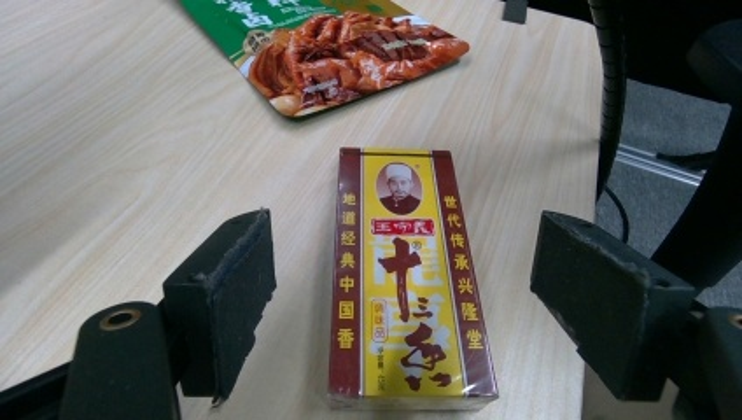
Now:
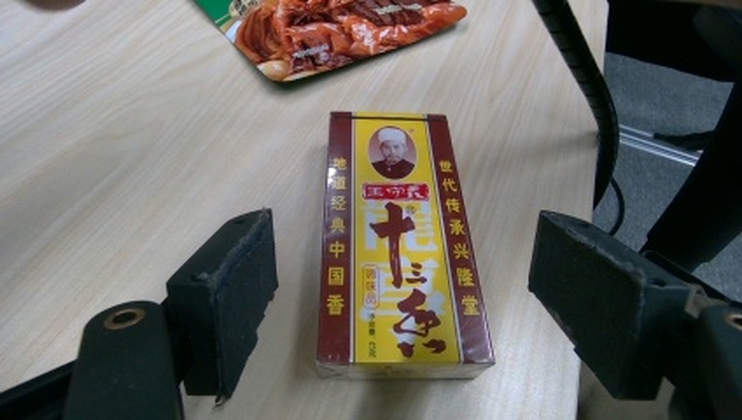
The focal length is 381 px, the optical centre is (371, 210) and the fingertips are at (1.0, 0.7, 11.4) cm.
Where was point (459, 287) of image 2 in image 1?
[463, 322]
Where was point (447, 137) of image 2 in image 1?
[451, 172]
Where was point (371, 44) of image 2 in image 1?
[378, 79]
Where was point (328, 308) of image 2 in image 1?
[338, 342]
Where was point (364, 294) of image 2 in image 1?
[373, 328]
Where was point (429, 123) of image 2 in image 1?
[434, 159]
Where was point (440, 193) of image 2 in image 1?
[445, 228]
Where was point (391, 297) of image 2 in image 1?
[398, 331]
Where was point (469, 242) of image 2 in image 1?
[473, 276]
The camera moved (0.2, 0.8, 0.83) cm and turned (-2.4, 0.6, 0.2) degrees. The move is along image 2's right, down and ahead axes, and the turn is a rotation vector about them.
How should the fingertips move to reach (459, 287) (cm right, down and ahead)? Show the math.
Match in image 1: (463, 322)
Lens distortion: small
With the camera's turn undone = (463, 322) rotated by (2.4, -0.6, -0.2) degrees = (458, 304)
Parallax in y = 304 − 287 = 17 px
Pixels from centre = 304 − 210 = 94 px
Depth = (focal length × move down − pixels from centre × move ahead) / parallax = (381 × 0.8 − 94 × 0.83) / 17 = (304.8 − 78.02) / 17 = 226.78 / 17 = 13.3 cm
Right of the camera = (x − centre x) × depth / focal length = (459 − 371) × 13.3 / 381 = 3.1 cm
Down from the camera = (y − centre y) × depth / focal length = (287 − 210) × 13.3 / 381 = 2.7 cm
Offset = (right, down, depth) − fingertips = (3.1, 2.7, 13.3) − (1.0, 0.7, 11.4) = (2.1, 2.0, 1.9) cm
Between the fingers? no
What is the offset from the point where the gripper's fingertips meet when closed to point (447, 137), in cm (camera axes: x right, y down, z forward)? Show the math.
Match in image 1: (451, 172)
Lens distortion: small
With the camera's turn undone = (451, 172) rotated by (2.4, -0.6, -0.2) degrees = (447, 156)
Parallax in y = 156 − 137 = 19 px
Pixels from centre = 156 − 210 = -54 px
Depth = (focal length × move down − pixels from centre × move ahead) / parallax = (381 × 0.8 − (-54) × 0.83) / 19 = (304.8 − (-44.82)) / 19 = 349.62 / 19 = 18.4 cm
Right of the camera = (x − centre x) × depth / focal length = (447 − 371) × 18.4 / 381 = 3.7 cm
Down from the camera = (y − centre y) × depth / focal length = (137 − 210) × 18.4 / 381 = -3.5 cm
Offset = (right, down, depth) − fingertips = (3.7, -3.5, 18.4) − (1.0, 0.7, 11.4) = (2.7, -4.2, 7.0) cm
Between the fingers? no
